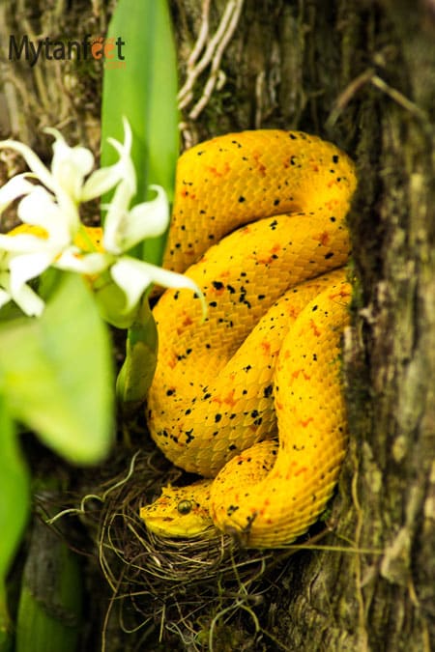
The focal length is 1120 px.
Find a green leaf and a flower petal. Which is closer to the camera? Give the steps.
Green leaf: at (138, 360), depth ~ 47.7 cm
Flower petal: at (145, 277), depth ~ 40.5 cm
Compare the depths: 40.5 < 47.7
Closer: flower petal
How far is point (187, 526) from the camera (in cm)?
49.0
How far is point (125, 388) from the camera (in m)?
0.50
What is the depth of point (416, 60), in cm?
37.9
